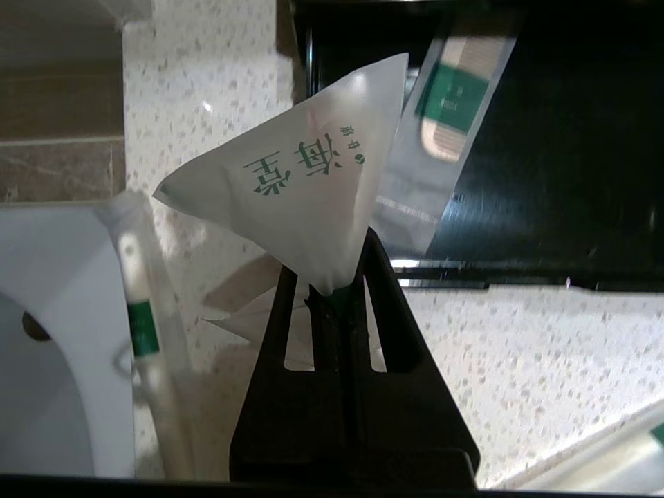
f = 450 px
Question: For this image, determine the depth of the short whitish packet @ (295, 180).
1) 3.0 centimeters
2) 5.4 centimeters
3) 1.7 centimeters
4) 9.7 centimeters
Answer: 4

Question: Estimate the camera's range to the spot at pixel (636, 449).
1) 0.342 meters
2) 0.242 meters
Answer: 2

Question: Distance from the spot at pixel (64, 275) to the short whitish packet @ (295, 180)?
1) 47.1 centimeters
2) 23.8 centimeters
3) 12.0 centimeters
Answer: 1

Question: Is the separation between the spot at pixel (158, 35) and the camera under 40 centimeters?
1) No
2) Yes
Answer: 2

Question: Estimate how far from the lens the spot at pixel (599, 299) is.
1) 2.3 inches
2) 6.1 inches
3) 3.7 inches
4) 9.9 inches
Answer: 4

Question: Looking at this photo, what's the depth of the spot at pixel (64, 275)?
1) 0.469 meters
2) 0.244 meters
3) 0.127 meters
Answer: 1

